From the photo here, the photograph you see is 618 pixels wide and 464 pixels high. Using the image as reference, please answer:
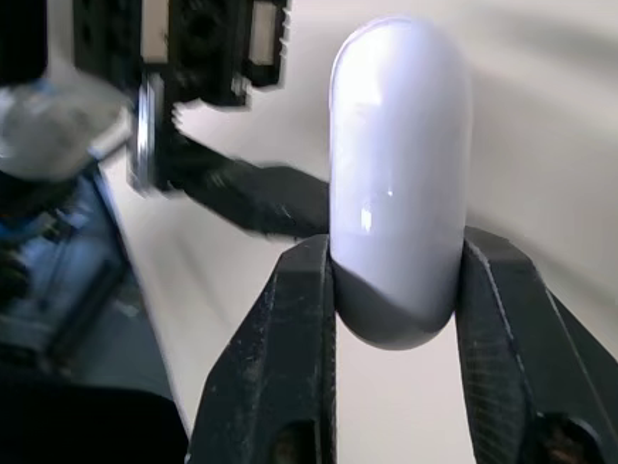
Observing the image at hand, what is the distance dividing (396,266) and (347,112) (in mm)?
24

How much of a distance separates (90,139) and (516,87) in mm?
199

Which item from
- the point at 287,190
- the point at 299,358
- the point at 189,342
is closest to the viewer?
the point at 299,358

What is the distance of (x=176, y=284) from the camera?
33.9 cm

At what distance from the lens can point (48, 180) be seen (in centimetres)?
28.4

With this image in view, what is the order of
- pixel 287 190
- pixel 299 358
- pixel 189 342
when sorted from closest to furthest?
1. pixel 299 358
2. pixel 287 190
3. pixel 189 342

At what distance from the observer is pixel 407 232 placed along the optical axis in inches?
3.10

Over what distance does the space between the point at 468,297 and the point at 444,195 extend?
1.6 centimetres

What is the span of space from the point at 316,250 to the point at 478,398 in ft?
0.10

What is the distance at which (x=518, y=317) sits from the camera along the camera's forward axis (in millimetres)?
69

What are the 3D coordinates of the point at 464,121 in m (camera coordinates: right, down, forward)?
(0.023, -0.017, 0.081)

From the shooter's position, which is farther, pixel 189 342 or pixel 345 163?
pixel 189 342

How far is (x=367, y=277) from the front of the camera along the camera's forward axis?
0.08m

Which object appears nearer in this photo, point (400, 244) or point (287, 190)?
point (400, 244)

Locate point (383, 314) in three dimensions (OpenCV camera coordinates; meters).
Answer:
(0.011, 0.012, 0.082)

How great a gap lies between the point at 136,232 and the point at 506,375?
1.151 ft

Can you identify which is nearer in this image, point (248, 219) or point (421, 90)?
point (421, 90)

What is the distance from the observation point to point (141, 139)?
158 mm

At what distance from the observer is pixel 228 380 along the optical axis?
6.6 cm

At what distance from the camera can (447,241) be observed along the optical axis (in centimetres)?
8.1

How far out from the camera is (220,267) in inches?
12.41

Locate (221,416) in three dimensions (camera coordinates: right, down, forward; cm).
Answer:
(-0.9, 2.0, 6.3)

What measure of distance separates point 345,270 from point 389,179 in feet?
0.05
